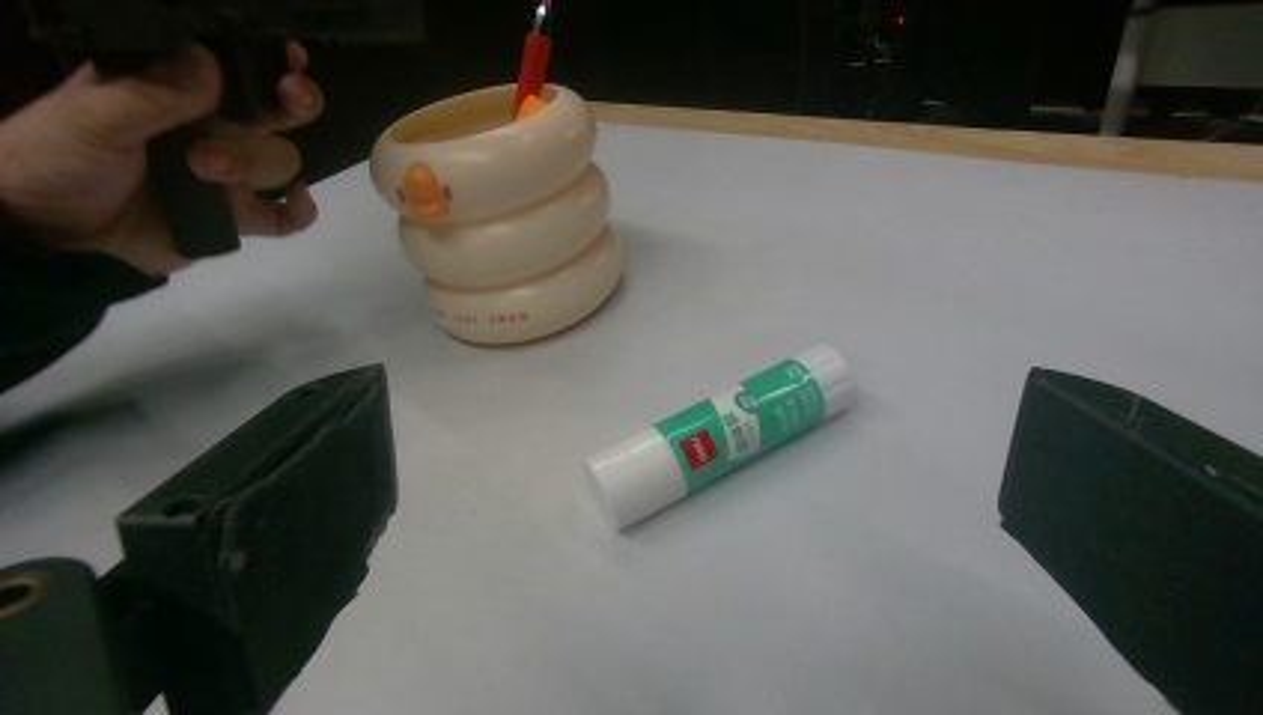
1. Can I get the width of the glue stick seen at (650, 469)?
0.024 m
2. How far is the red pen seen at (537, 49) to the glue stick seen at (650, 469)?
0.203 m
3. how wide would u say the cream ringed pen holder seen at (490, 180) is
0.093 m
